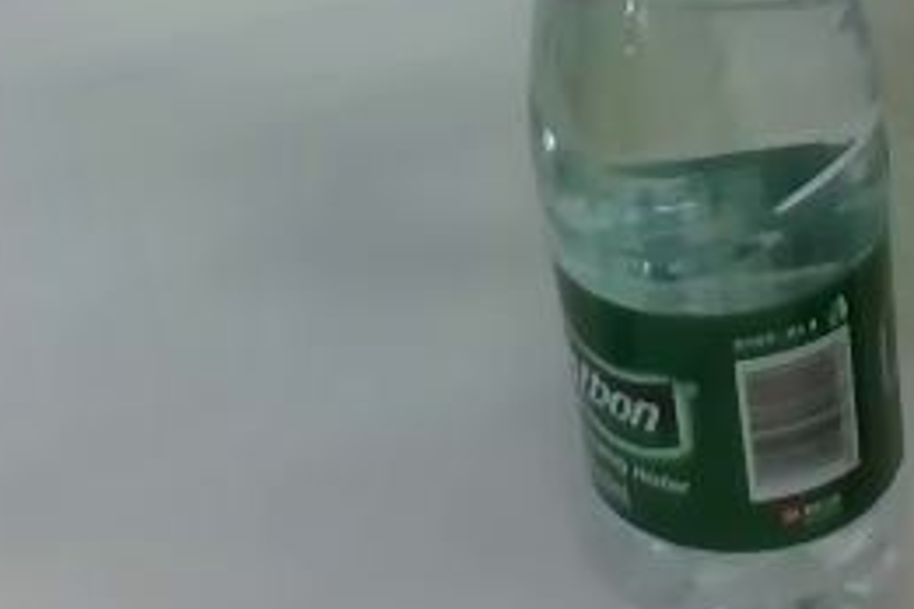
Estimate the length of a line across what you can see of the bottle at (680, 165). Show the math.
Real size ≈ 5.9 cm
Endpoints: (542, 184), (882, 138)
Size in pixels = sqrt((882 - 542)^2 + (184 - 138)^2) = 343 px
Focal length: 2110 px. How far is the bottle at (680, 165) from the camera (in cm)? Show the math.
Distance = focal length * real size / size in pixels = 2110 * 5.9 / 343 = 36.3 cm
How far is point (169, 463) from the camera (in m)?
0.470
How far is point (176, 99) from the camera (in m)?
0.626
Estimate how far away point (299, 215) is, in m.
0.560
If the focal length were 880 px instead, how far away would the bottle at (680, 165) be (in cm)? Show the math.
Distance = focal length * real size / size in pixels = 880 * 5.9 / 343 = 15.1 cm
